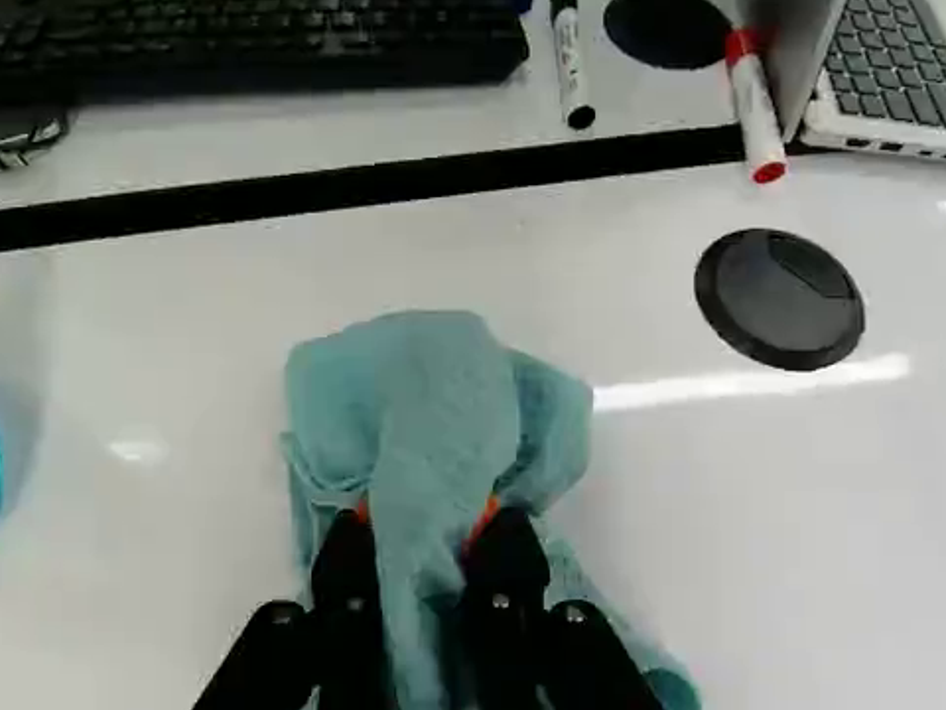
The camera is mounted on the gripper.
Prompt: Should a centred tool travel towards or away from the right side of the frame to grab the round black disc?
Response: towards

Prompt: Pushing it away from the image centre, which direction does the round black disc go: right or left?
Response: right

